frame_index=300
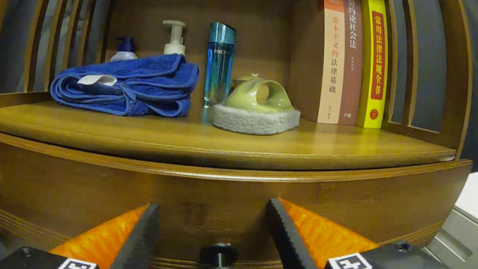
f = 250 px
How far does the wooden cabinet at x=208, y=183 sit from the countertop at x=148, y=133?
Roughly 8.6 cm.
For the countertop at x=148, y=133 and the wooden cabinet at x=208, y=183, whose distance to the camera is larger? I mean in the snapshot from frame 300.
The countertop.
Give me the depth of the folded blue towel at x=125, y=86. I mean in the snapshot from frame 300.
Roughly 25.3 cm.
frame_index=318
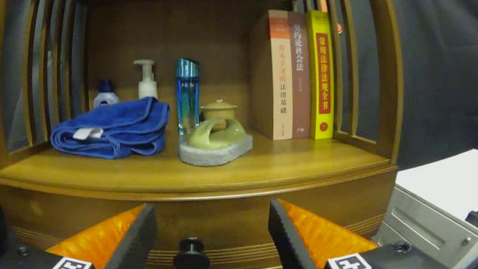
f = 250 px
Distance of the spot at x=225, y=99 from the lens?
Roughly 61.0 cm.
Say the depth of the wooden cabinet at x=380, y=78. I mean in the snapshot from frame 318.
Roughly 31.2 cm.
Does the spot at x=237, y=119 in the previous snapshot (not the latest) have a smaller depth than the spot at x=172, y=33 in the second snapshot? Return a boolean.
True
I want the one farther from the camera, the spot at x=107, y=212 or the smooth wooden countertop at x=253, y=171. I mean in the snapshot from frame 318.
The smooth wooden countertop at x=253, y=171.
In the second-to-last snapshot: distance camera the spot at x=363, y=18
Roughly 35.0 cm.
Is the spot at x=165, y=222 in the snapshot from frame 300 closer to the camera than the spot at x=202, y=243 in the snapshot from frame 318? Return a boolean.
True
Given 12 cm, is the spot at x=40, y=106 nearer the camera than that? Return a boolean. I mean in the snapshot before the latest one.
False
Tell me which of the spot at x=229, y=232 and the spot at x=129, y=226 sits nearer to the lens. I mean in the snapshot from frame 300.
The spot at x=129, y=226.
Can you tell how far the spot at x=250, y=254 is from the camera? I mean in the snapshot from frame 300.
Roughly 16.4 cm.
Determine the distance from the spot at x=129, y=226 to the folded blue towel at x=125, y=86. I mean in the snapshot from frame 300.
Roughly 19.5 cm.
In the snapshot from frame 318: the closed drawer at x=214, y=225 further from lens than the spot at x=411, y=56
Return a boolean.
False
